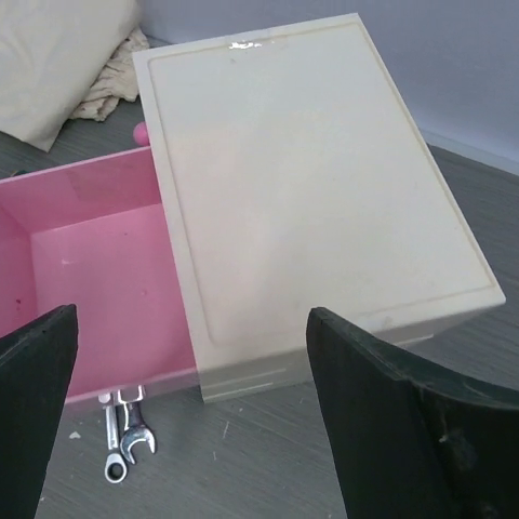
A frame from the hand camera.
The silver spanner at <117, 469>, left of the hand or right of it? left
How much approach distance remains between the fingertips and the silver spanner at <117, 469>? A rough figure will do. ~3 centimetres
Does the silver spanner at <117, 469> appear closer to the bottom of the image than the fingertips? yes
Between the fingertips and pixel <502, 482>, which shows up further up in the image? the fingertips
